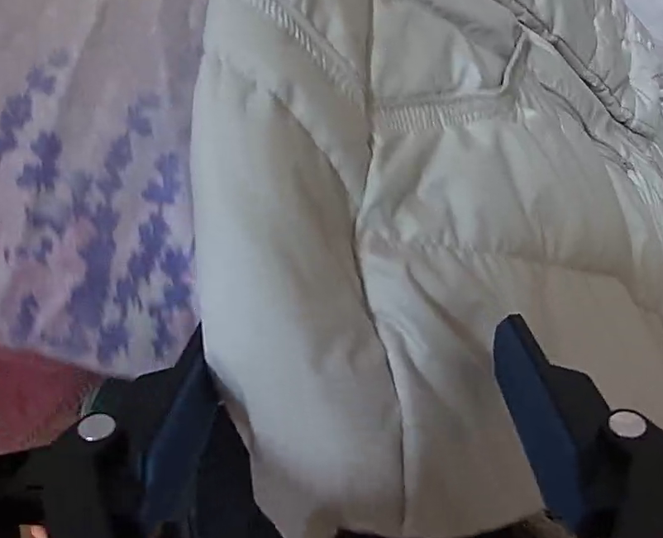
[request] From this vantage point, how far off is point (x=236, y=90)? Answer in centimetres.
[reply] About 12 cm.
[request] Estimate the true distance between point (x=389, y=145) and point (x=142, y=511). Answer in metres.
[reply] That's roughly 0.12 m.
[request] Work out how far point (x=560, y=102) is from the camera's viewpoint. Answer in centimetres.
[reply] About 23 cm.
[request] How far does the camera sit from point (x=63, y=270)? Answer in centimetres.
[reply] Maybe 11 cm.
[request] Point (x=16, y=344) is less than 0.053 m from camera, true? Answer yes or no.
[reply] no
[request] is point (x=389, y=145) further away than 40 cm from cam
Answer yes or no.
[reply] no
